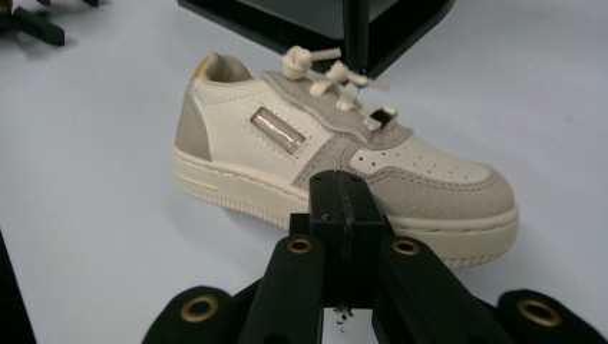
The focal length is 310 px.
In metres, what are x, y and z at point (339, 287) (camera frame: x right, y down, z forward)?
(0.009, 0.029, 0.078)

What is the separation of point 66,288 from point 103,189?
0.07m

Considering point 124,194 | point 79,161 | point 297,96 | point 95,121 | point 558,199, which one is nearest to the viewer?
point 297,96

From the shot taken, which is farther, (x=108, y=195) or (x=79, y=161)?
(x=79, y=161)

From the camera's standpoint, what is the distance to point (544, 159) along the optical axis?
0.17m

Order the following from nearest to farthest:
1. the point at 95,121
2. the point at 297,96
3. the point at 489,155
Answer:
the point at 297,96 → the point at 489,155 → the point at 95,121

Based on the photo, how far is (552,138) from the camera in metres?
0.18

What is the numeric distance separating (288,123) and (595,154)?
177 millimetres

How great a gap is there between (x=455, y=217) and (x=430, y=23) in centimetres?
21.9

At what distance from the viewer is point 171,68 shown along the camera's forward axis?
0.925 feet

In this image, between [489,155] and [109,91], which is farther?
[109,91]

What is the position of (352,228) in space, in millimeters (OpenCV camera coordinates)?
(12, 14, 75)

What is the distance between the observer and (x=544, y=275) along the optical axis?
141 mm

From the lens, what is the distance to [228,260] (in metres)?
0.17

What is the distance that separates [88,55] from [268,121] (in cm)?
31.2

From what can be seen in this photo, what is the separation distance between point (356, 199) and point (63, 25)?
1.497 ft

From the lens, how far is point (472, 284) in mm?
144

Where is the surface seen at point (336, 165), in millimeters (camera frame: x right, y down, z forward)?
(11, -2, 105)

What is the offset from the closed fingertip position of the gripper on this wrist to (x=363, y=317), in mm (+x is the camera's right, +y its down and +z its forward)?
(17, 57, 23)

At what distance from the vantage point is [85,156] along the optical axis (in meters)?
0.23

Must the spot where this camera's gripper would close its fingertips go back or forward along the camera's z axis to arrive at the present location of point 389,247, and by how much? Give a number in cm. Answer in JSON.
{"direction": "back", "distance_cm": 4.2}

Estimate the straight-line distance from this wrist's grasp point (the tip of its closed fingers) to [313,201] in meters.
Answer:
0.03

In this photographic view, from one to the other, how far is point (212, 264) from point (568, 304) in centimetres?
16.8

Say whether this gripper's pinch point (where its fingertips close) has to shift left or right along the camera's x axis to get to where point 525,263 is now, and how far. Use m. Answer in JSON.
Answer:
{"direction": "right", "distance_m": 0.096}

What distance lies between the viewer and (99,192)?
8.34 inches

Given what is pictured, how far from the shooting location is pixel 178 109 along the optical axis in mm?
247

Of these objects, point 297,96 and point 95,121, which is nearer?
point 297,96
